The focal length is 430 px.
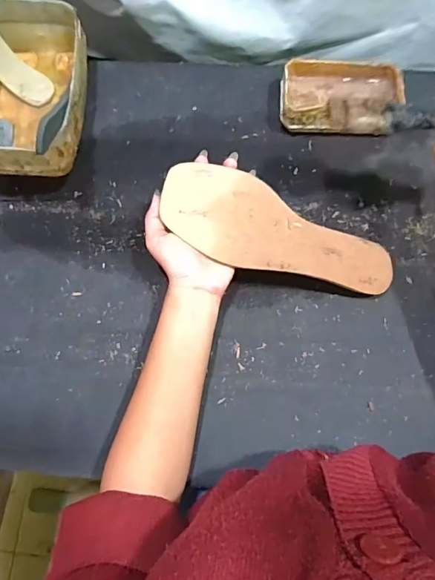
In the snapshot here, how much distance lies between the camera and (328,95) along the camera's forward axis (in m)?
0.49

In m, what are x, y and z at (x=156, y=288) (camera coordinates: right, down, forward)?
(-0.063, -0.001, 0.447)

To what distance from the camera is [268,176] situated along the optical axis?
1.622ft

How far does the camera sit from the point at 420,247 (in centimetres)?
47.3

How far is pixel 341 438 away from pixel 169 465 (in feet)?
0.54

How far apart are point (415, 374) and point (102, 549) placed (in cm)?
31.5

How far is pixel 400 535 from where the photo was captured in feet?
0.75

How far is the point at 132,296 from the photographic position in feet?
1.46

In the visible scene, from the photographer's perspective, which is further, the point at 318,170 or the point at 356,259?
the point at 318,170

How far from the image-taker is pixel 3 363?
0.44m

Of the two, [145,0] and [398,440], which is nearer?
[398,440]

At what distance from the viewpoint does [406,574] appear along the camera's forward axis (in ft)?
0.68

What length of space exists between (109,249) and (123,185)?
0.303 ft

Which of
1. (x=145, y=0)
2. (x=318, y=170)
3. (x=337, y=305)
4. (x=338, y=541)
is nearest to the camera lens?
(x=338, y=541)

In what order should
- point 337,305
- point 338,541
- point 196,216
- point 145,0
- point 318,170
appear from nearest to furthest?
1. point 338,541
2. point 196,216
3. point 337,305
4. point 318,170
5. point 145,0

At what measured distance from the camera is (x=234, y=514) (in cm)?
26.1

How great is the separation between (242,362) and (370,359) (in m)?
0.13

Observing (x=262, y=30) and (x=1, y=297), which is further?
(x=262, y=30)

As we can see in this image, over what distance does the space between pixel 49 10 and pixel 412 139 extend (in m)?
0.42

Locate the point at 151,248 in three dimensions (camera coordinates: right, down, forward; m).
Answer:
(-0.061, -0.038, 0.396)

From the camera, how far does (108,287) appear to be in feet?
1.48

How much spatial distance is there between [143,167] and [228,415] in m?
0.29

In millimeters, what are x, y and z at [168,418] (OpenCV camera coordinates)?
(-41, 110, 368)
